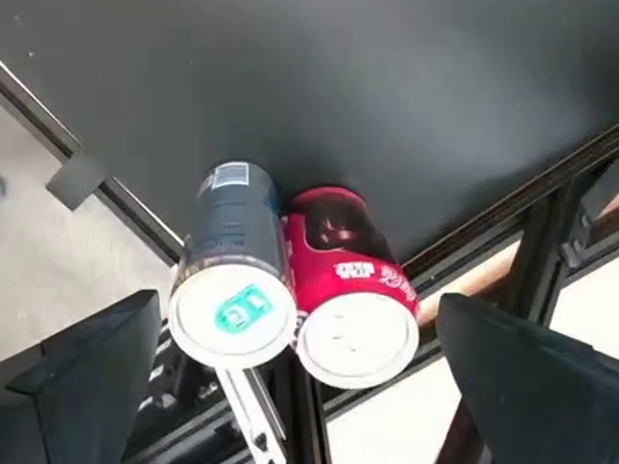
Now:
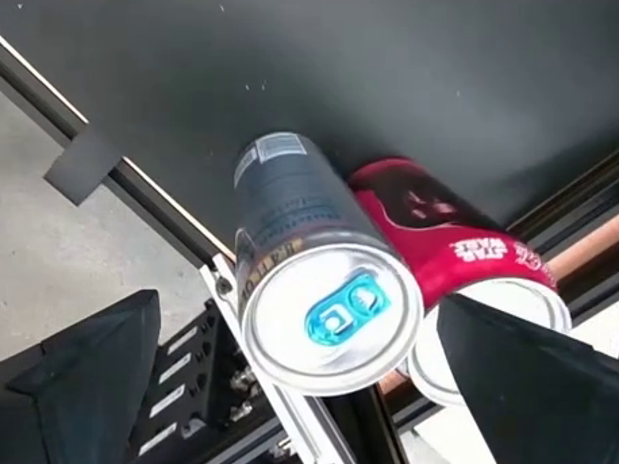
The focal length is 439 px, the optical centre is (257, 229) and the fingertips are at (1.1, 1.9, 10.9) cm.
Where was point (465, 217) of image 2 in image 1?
[358, 243]
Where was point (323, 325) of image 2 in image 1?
[227, 318]
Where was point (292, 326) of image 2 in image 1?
[206, 317]
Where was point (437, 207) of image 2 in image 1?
[339, 234]
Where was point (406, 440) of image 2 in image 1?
[334, 425]
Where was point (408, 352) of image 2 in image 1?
[291, 343]
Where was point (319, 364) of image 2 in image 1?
[225, 346]
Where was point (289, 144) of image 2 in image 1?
[239, 174]
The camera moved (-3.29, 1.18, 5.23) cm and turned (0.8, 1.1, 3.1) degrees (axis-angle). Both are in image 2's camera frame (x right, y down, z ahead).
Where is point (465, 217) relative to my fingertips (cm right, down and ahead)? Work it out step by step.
Same point in image 1: (358, 243)
Lens distortion: small
Without the rotation = (358, 243) rotated by (-0.8, -1.1, -3.1) degrees = (350, 244)
Disparity in x = 350 − 465 = -115 px
Pixels from centre = 350 − 257 = 93 px
Depth = (focal length × move right − pixels from centre × move ahead) ÷ disparity = (439 × (-3.29) − 93 × 5.23) ÷ (-115) = (-1444.31 − 486.39) ÷ (-115) = -1930.7 ÷ (-115) = 16.8 cm
Right of the camera = (x − centre x) × depth ÷ focal length = (465 − 257) × 16.8 ÷ 439 = 8.0 cm
Down from the camera = (y − centre y) × depth ÷ focal length = (217 − 229) × 16.8 ÷ 439 = -0.5 cm
Offset = (right, down, depth) − fingertips = (8.0, -0.5, 16.8) − (1.1, 1.9, 10.9) = (6.9, -2.4, 5.9) cm
Between the fingers? no
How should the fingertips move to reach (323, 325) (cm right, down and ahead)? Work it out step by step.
Same point in image 1: (227, 318)
Lens distortion: small
Without the rotation = (227, 318) rotated by (-0.8, -1.1, -3.1) degrees = (223, 326)
Disparity in x = 223 − 323 = -100 px
Pixels from centre = 223 − 257 = -34 px
Depth = (focal length × move right − pixels from centre × move ahead) ÷ disparity = (439 × (-3.29) − (-34) × 5.23) ÷ (-100) = (-1444.31 − (-177.82)) ÷ (-100) = -1266.49 ÷ (-100) = 12.7 cm
Right of the camera = (x − centre x) × depth ÷ focal length = (323 − 257) × 12.7 ÷ 439 = 1.9 cm
Down from the camera = (y − centre y) × depth ÷ focal length = (325 − 229) × 12.7 ÷ 439 = 2.8 cm
Offset = (right, down, depth) − fingertips = (1.9, 2.8, 12.7) − (1.1, 1.9, 10.9) = (0.8, 0.9, 1.8) cm
Between the fingers? maybe
